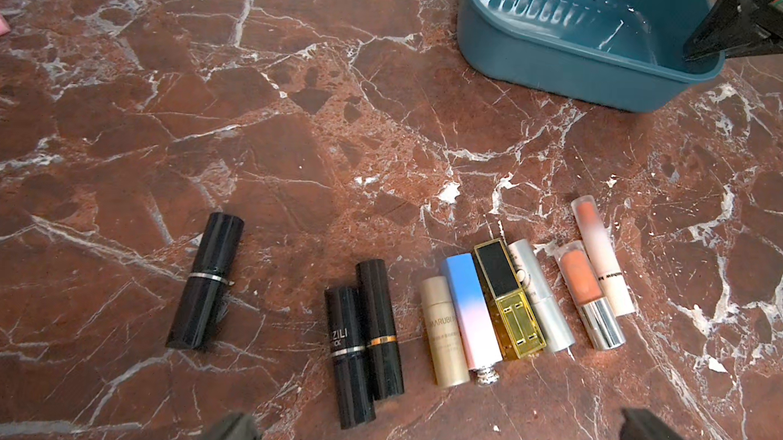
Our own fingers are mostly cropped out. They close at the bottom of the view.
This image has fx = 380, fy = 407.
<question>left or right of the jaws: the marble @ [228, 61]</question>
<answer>left</answer>
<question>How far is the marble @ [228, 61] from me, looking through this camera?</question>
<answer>about 0.291m</answer>
